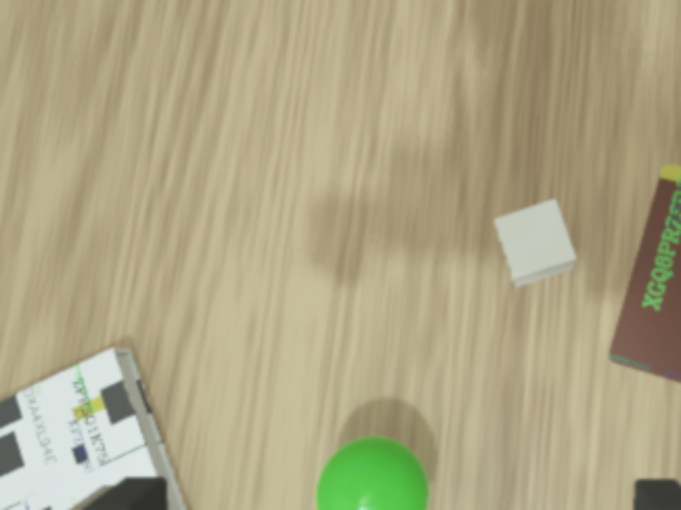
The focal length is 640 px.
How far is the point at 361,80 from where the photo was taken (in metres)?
0.30

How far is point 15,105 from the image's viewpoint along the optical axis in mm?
345

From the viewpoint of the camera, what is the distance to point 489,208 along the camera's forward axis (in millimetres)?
268

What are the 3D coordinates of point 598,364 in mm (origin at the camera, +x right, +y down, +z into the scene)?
(105, 44, 243)

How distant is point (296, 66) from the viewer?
0.31 m

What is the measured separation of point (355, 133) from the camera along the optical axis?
0.29m

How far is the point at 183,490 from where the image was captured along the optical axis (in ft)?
0.93

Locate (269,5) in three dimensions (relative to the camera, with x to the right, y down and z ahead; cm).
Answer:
(-3.1, -11.7, 31.6)

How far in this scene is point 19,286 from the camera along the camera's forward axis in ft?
1.07

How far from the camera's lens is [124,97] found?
1.080 ft

